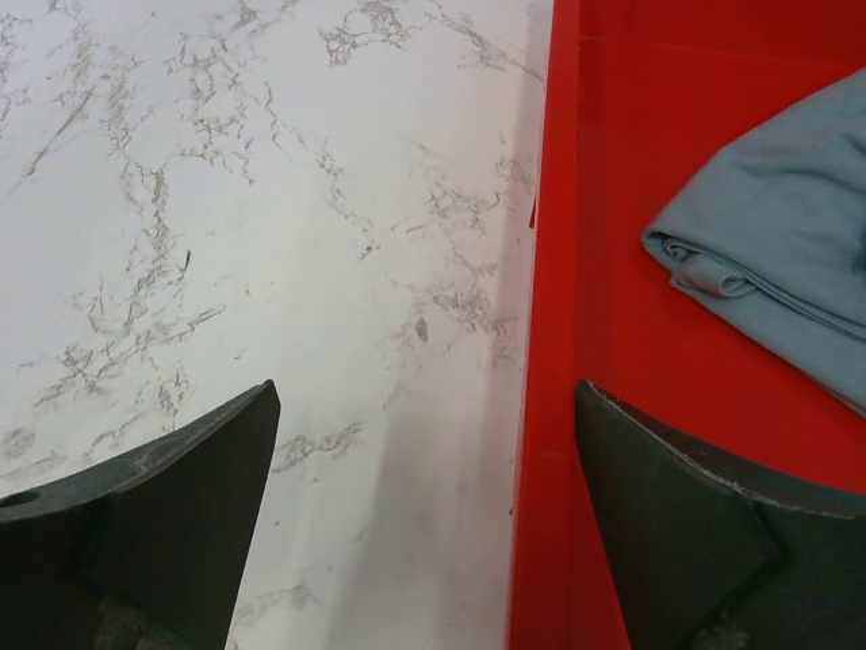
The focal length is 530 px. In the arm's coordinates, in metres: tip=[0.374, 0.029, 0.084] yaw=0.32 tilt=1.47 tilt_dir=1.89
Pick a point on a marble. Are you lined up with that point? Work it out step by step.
Marble: pixel (280, 190)
Going straight down, the gripper lands at: (419, 485)
Error right in the image ≈ -0.078 m
Error up in the image ≈ 0.164 m
Image right, in the arm's axes = (cos(yaw), sin(yaw)) = (cos(0.32), sin(0.32)) = (0.949, 0.315)
Image up, in the arm's axes = (-sin(yaw), cos(yaw)) = (-0.315, 0.949)
Move = error right × image right + error up × image up = -0.078 × (0.949, 0.315) + 0.164 × (-0.315, 0.949) = (-0.126, 0.131) m
New position = tip + move = (0.374, 0.029) + (-0.126, 0.131) = (0.248, 0.160) m
Length of the move = √((-0.126)² + 0.131²) = 0.182 m
Lined up (within 0.02 m)? 0.182 ≥ 0.02, so no
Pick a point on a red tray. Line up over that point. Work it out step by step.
Red tray: pixel (656, 81)
Going straight down, the gripper lands at: (419, 485)
Error right in the image ≈ 0.159 m
Error up in the image ≈ 0.267 m
Image right, in the arm's axes = (cos(yaw), sin(yaw)) = (cos(0.32), sin(0.32)) = (0.949, 0.315)
Image up, in the arm's axes = (-sin(yaw), cos(yaw)) = (-0.315, 0.949)
Move = error right × image right + error up × image up = 0.159 × (0.949, 0.315) + 0.267 × (-0.315, 0.949) = (0.067, 0.303) m
New position = tip + move = (0.374, 0.029) + (0.067, 0.303) = (0.441, 0.332) m
Length of the move = √(0.067² + 0.303²) = 0.310 m
Lined up already (within 0.02 m)? 0.310 ≥ 0.02, so no
